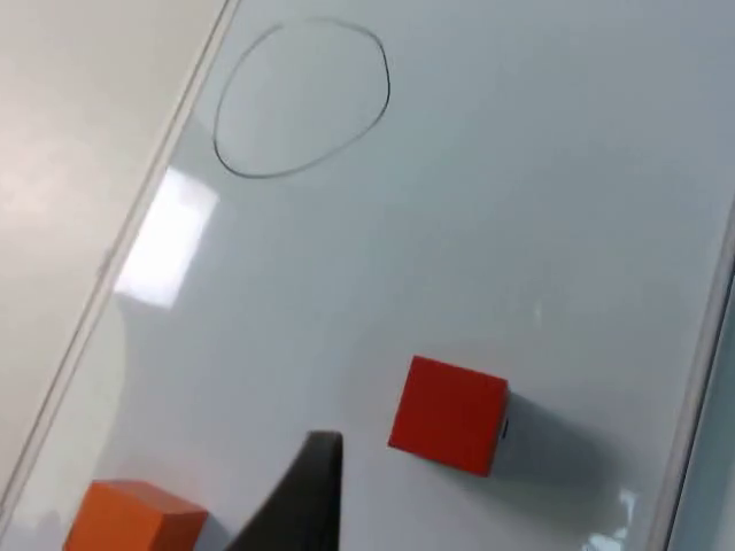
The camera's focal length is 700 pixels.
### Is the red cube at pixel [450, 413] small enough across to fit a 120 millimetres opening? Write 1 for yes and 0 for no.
1

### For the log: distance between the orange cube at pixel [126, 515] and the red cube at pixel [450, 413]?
The actual distance between the orange cube at pixel [126, 515] and the red cube at pixel [450, 413] is close to 184 millimetres.

